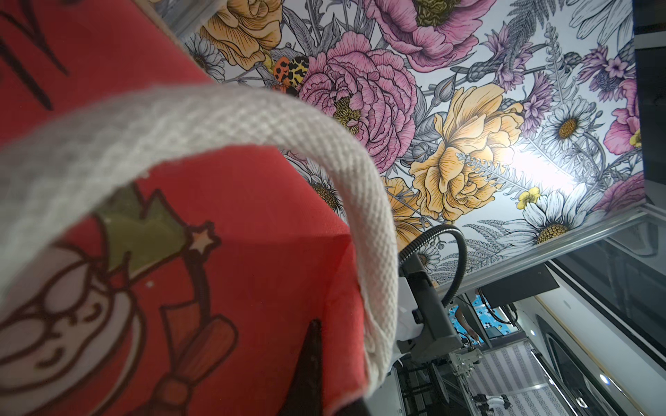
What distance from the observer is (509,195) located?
2.277ft

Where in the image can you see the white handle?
(252, 119)

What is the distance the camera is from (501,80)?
1.872ft

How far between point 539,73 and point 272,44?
643mm

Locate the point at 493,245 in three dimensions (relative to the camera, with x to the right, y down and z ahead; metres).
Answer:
(0.552, 0.134, 0.771)

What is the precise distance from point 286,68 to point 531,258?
0.932 m

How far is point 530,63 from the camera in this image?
1.816 ft

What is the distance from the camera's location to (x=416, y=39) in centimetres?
54.2

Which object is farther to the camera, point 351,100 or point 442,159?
point 442,159

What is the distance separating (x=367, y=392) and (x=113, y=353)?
0.091 metres

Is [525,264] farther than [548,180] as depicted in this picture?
Yes

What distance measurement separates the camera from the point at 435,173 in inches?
26.58

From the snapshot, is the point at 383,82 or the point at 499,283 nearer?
the point at 383,82

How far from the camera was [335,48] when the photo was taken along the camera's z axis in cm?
55.6

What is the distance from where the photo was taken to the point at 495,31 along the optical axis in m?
0.530

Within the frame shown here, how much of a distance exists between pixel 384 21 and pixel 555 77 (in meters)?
0.434

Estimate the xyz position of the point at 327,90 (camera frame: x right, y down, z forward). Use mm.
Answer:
(4, -266, 596)

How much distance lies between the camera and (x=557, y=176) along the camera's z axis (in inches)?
26.17
